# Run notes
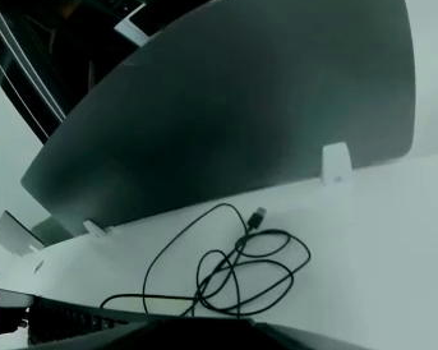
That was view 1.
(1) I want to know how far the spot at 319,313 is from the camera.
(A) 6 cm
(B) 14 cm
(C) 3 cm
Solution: B
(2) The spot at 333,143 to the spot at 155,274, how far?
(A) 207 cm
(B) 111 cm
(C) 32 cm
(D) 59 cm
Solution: C
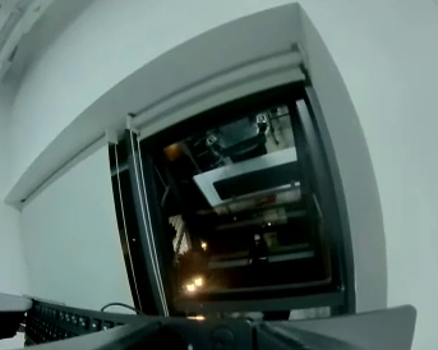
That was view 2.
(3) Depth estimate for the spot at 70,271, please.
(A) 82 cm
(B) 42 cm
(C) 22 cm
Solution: A
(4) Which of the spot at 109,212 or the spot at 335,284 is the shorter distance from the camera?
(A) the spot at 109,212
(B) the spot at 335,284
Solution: B
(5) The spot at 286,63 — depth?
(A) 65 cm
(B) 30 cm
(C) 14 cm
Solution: A
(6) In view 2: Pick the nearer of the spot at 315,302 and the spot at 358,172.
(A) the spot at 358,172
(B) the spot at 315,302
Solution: A
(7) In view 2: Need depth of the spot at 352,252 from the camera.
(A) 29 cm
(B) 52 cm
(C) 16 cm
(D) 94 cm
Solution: B
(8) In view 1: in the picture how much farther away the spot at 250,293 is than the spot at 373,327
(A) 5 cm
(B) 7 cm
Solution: B
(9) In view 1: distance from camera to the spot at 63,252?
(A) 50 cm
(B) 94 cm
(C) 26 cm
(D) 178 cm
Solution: A
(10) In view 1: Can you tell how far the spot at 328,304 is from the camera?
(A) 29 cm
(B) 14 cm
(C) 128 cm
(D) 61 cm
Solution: B
